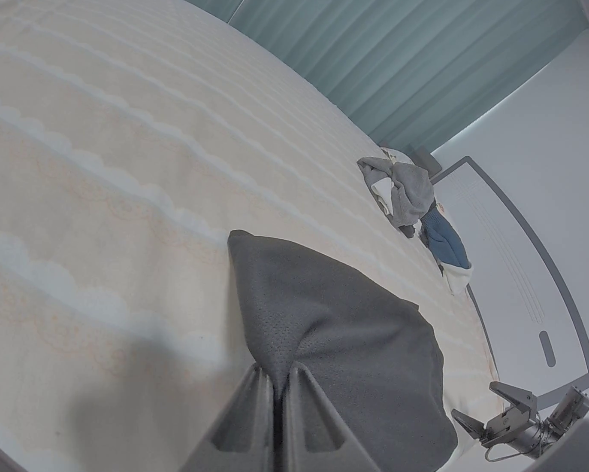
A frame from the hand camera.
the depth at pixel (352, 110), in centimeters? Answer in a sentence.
Relative to the camera, pixel (352, 110) sits at a depth of 143.7 centimeters.
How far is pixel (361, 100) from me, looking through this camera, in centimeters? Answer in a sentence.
The distance from the camera to pixel (361, 100) is 138.3 centimeters.
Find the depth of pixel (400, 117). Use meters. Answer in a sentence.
From the viewpoint of this photo, pixel (400, 117) is 1.463 meters away.
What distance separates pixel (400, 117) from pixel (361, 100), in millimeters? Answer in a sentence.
A straight line from pixel (400, 117) to pixel (361, 100) would be 328 millimeters long.
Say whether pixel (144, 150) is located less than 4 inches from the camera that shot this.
no
